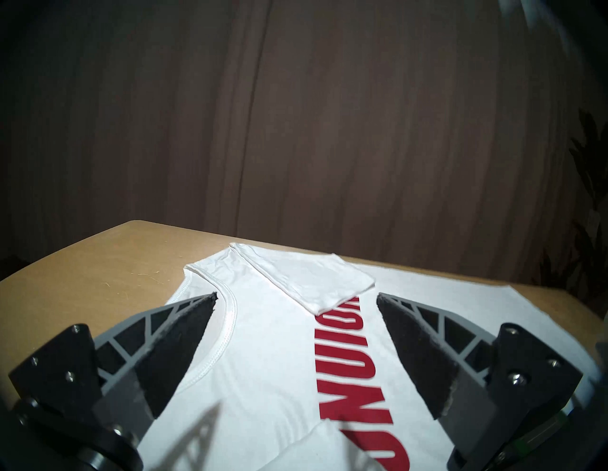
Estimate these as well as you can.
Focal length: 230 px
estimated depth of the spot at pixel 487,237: 29.6 inches.
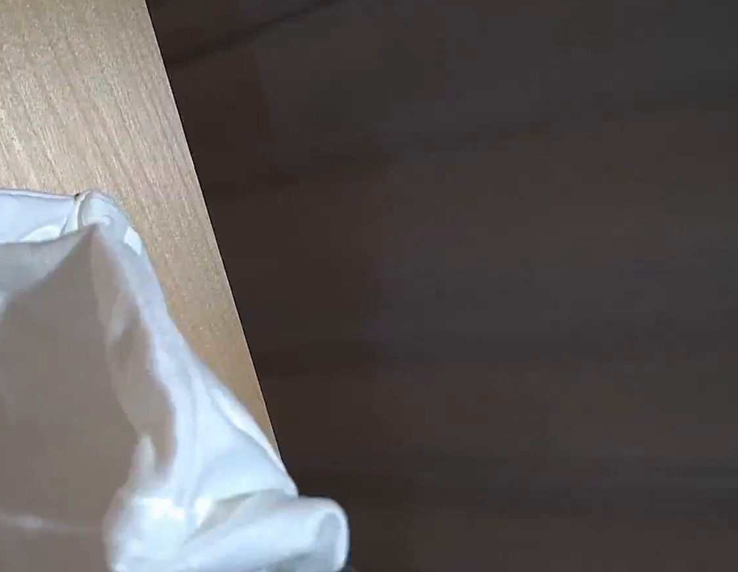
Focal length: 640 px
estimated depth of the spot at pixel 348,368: 35.0 inches.
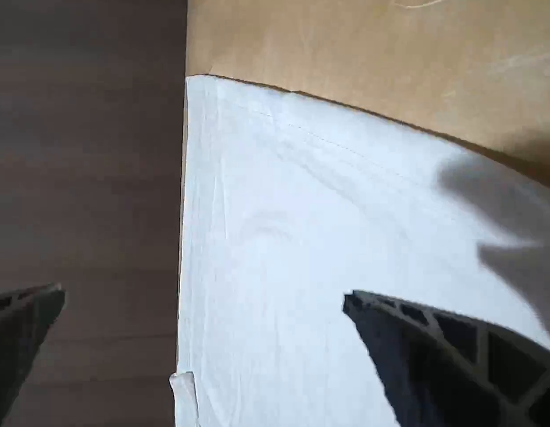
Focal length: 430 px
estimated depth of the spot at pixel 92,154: 38.5 inches.
